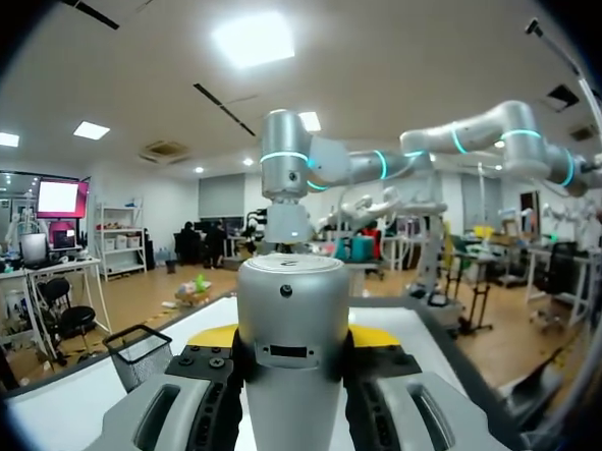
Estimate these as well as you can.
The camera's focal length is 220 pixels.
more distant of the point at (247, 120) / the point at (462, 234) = the point at (462, 234)
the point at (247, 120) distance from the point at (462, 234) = 485 centimetres
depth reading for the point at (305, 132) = 43 centimetres
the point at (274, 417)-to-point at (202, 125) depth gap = 283 centimetres
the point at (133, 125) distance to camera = 235 centimetres
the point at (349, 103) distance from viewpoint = 253 centimetres
